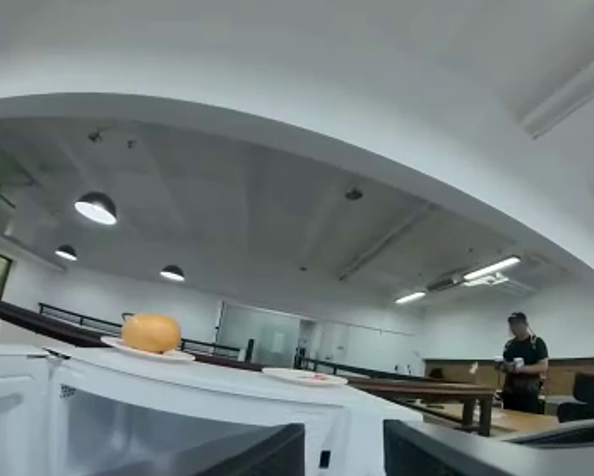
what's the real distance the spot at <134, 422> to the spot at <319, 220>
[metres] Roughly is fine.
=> 3.75 metres
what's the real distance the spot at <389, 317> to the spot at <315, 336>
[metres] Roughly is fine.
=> 1.76 metres
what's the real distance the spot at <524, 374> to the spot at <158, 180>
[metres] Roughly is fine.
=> 5.02 metres
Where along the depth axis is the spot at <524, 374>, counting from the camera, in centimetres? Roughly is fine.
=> 150 centimetres
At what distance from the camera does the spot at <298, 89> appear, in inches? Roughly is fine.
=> 60 inches
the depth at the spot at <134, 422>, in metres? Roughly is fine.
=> 0.39 metres
